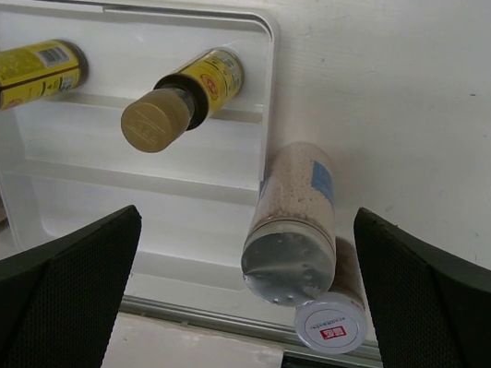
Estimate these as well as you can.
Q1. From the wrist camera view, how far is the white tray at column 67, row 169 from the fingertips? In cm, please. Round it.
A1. About 31 cm

